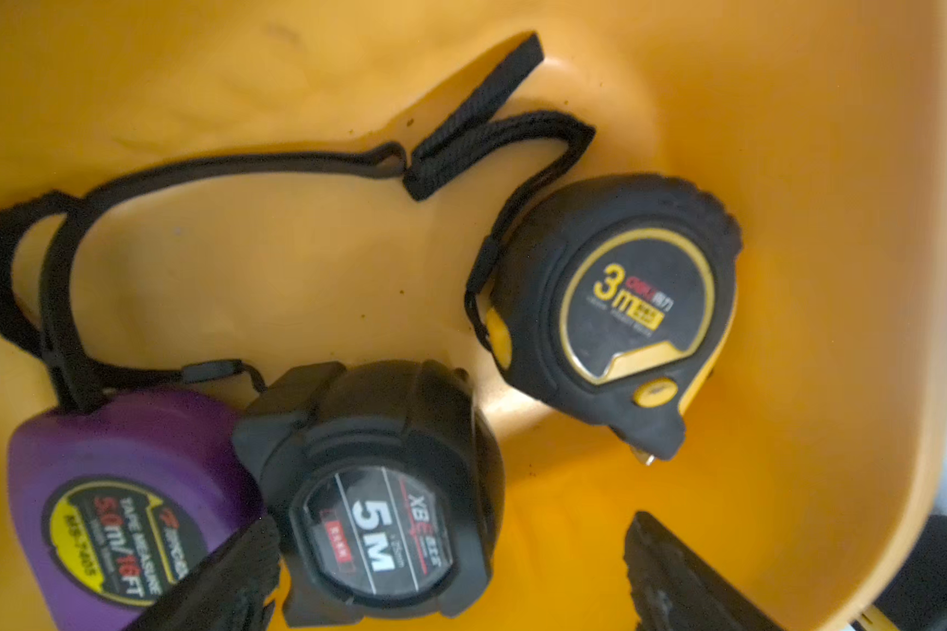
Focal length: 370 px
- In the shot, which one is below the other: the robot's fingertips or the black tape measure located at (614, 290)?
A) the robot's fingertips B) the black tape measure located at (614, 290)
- A
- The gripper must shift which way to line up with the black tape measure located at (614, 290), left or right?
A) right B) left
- A
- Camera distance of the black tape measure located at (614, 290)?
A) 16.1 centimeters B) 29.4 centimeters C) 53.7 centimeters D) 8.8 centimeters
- D
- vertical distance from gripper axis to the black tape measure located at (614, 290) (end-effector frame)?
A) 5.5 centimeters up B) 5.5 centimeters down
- A
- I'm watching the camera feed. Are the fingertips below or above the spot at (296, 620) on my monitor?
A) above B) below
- A
